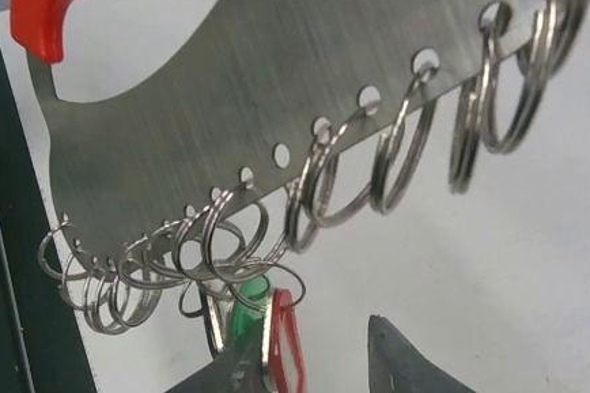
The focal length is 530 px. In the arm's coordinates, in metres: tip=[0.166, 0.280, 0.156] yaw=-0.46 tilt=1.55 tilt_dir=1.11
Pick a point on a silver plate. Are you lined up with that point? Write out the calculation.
Silver plate: at (318, 18)
Spot straight below the gripper: (320, 332)
Error right in the picture ≈ 0.001 m
Error up in the picture ≈ 0.004 m
Picture right, in the arm's axes = (cos(yaw), sin(yaw)) = (cos(-0.46), sin(-0.46)) = (0.896, -0.444)
Picture up, in the arm's axes = (-sin(yaw), cos(yaw)) = (0.444, 0.896)
Move = error right * picture right + error up * picture up = 0.001 * (0.896, -0.444) + 0.004 * (0.444, 0.896) = (0.003, 0.003) m
Target = tip + move = (0.166, 0.280) + (0.003, 0.003) = (0.169, 0.283) m
Length of the move = sqrt(0.003^2 + 0.003^2) = 0.004 m
Lined up (within 0.02 m)? 0.004 < 0.02, so yes
